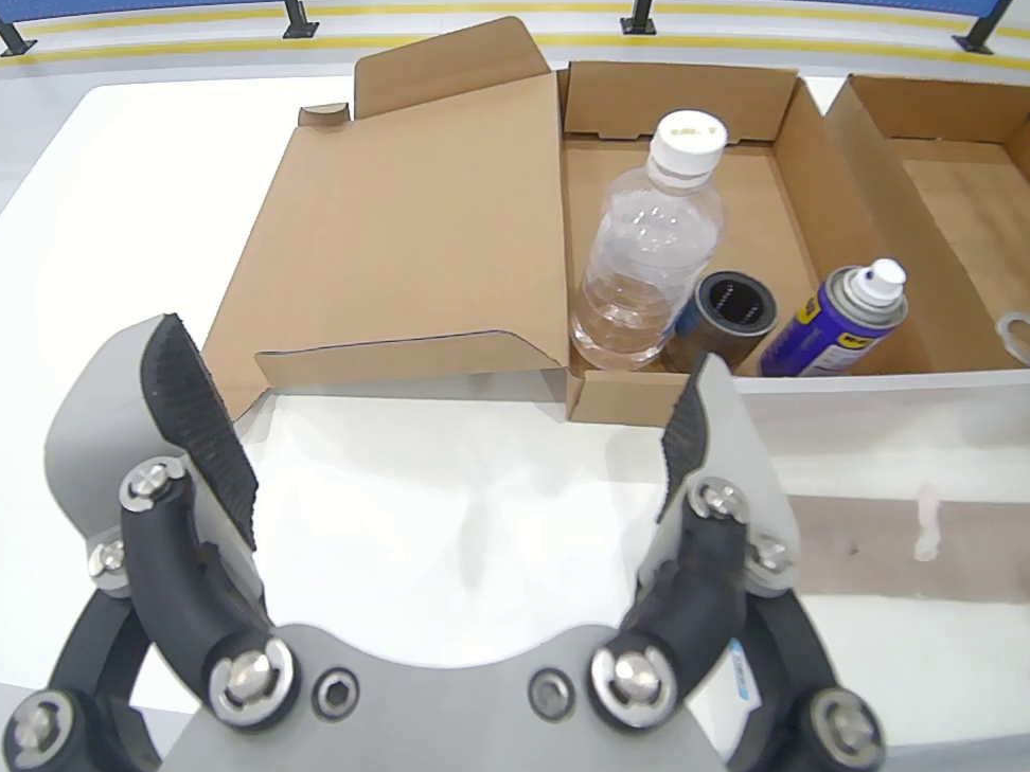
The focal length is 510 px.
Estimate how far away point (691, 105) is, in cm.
46.1
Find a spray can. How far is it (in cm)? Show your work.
Location: (856, 307)
Opposite edges: (811, 298), (862, 356)
Apparent span = sqrt((862 - 811)^2 + (356 - 298)^2) = 77 px
Actual span ≈ 4.5 cm
Distance = focal length * actual span / apparent span = 510 * 4.5 / 77 = 29.8 cm
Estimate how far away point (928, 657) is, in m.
0.26
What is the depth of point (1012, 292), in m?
0.39
